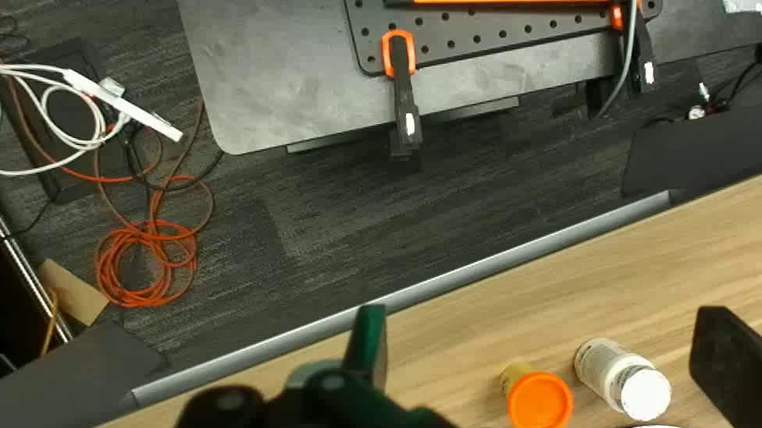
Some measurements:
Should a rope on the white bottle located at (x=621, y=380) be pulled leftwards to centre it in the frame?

yes

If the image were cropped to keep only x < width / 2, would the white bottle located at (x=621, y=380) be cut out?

yes

